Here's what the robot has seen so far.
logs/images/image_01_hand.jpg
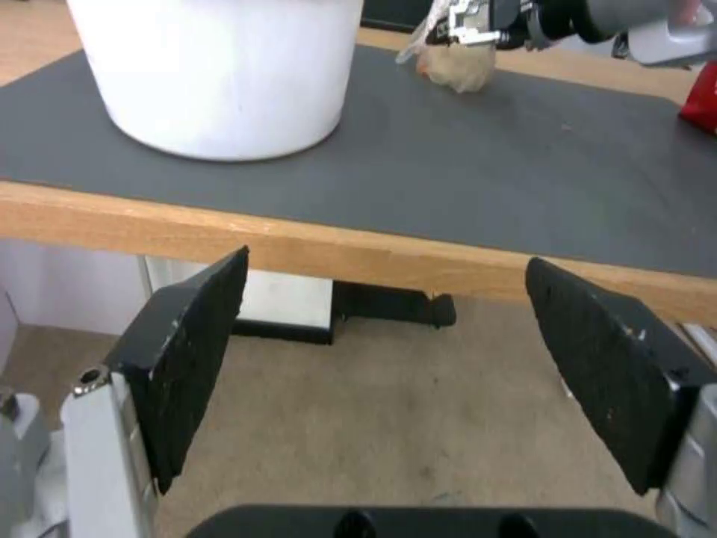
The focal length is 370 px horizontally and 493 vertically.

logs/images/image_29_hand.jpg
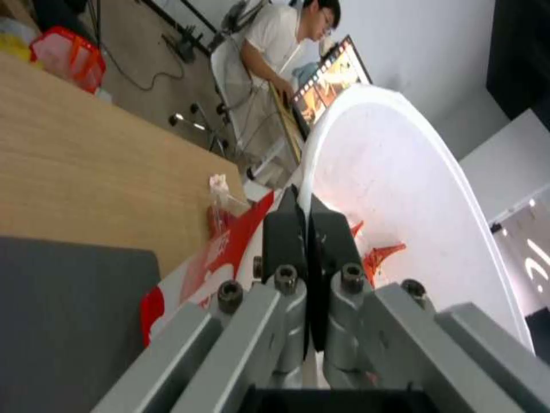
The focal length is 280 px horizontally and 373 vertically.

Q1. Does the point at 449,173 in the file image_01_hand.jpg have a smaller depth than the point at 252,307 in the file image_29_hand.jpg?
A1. no

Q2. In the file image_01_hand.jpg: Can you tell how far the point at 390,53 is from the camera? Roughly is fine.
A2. 533 mm

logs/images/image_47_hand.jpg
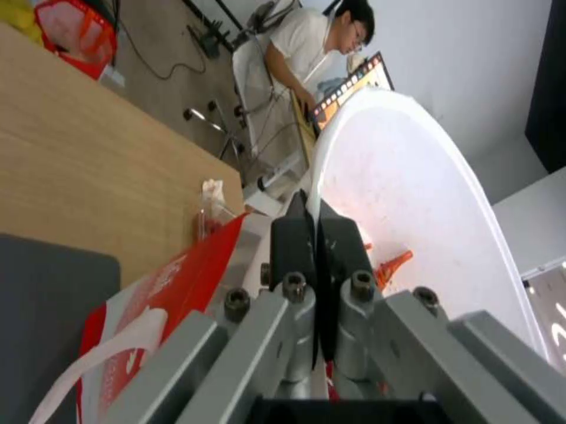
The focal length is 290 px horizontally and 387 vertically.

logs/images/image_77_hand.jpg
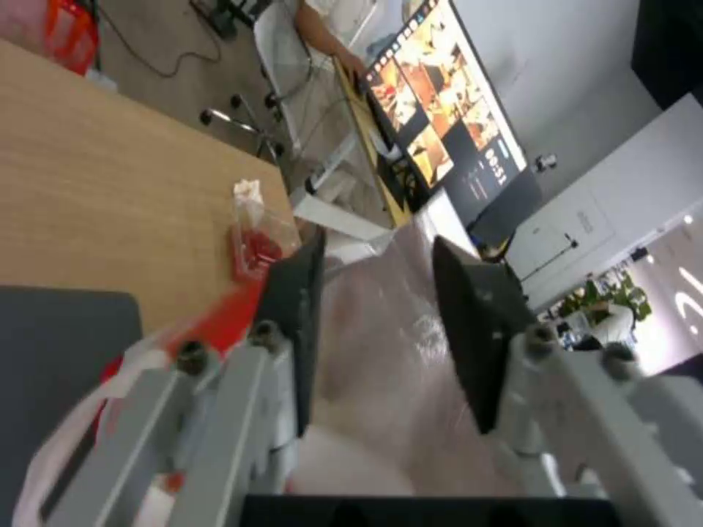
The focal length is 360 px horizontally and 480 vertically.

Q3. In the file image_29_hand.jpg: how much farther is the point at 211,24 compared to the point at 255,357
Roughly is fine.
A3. 2977 mm

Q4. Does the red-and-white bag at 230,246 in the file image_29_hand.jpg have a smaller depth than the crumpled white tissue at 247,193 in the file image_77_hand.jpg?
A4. yes

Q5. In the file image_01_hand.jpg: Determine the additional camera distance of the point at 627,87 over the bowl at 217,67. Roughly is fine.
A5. 371 mm

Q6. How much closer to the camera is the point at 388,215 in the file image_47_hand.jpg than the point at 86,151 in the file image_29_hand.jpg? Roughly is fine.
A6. 280 mm

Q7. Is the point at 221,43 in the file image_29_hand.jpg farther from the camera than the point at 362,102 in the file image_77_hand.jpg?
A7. yes

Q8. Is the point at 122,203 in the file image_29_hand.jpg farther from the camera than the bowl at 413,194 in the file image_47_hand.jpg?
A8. yes

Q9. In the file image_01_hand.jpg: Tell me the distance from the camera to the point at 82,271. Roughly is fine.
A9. 1099 mm

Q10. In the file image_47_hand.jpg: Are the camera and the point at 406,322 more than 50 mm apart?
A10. yes

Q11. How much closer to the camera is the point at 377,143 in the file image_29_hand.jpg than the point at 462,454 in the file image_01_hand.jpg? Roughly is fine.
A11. 832 mm

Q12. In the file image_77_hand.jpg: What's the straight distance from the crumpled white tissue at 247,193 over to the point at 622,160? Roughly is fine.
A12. 5054 mm

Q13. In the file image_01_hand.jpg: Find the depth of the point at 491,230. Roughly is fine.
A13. 254 mm

